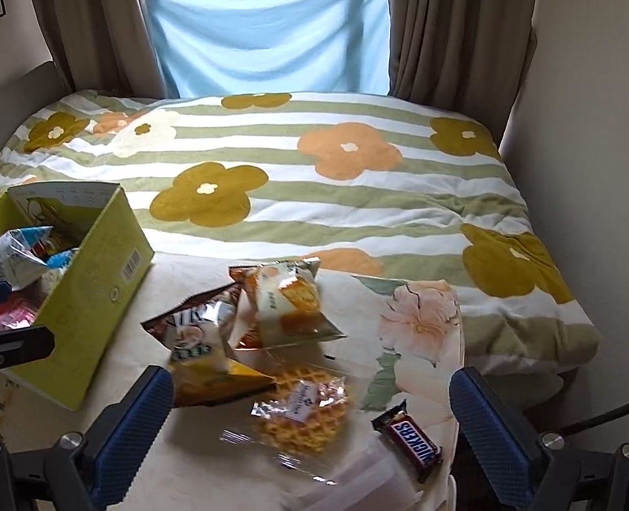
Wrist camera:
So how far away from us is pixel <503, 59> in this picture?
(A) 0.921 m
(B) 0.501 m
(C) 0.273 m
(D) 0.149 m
A
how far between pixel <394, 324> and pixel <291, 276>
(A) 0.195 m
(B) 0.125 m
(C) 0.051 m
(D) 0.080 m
B
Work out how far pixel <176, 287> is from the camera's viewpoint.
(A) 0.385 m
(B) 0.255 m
A
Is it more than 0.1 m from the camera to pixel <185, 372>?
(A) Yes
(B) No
A
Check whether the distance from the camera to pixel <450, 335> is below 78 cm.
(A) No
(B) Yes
B
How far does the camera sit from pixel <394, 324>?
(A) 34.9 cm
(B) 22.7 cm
A
